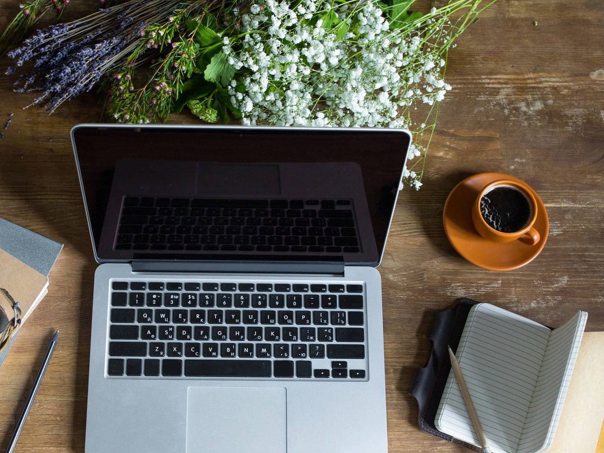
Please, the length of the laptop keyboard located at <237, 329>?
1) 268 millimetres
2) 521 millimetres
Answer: 1
